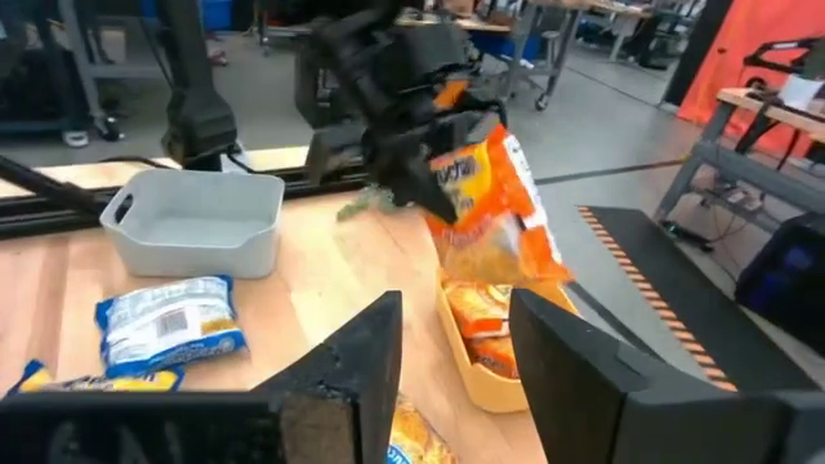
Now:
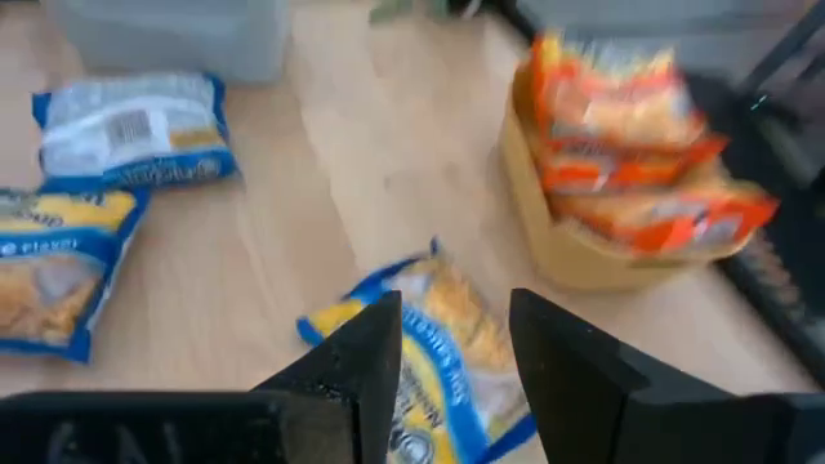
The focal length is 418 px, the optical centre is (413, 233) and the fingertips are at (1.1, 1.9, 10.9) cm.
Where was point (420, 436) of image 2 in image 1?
out of view
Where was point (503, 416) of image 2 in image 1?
out of view
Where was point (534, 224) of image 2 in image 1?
[461, 363]
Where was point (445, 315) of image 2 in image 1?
[403, 439]
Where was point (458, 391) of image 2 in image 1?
out of view
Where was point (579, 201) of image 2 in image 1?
[489, 344]
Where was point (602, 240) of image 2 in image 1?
[506, 371]
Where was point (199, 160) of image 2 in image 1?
[219, 340]
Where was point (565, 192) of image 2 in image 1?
[479, 338]
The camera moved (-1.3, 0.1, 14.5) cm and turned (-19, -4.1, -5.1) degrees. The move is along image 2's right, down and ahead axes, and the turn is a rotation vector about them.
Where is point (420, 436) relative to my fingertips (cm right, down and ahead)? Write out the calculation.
Same point in image 1: out of view, so can't triangulate
Depth ~ 23.4 cm
Right of the camera = (x - centre x) * depth / focal length = (420 - 413) * 23.4 / 418 = 0.4 cm
Down from the camera = (y - centre y) * depth / focal length = (436 - 233) * 23.4 / 418 = 11.4 cm
Offset = (right, down, depth) - fingertips = (0.4, 11.4, 23.4) - (1.1, 1.9, 10.9) = (-0.7, 9.5, 12.5) cm
If I closed now, would that point be between the fingertips? no
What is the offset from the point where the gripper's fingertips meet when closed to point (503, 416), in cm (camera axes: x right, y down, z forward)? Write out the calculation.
Same point in image 1: out of view, so can't triangulate
Depth ~ 24.1 cm
Right of the camera = (x - centre x) * depth / focal length = (503 - 413) * 24.1 / 418 = 5.2 cm
Down from the camera = (y - centre y) * depth / focal length = (416 - 233) * 24.1 / 418 = 10.6 cm
Offset = (right, down, depth) - fingertips = (5.2, 10.6, 24.1) - (1.1, 1.9, 10.9) = (4.1, 8.7, 13.2) cm
If I closed now, would that point be between the fingertips? no
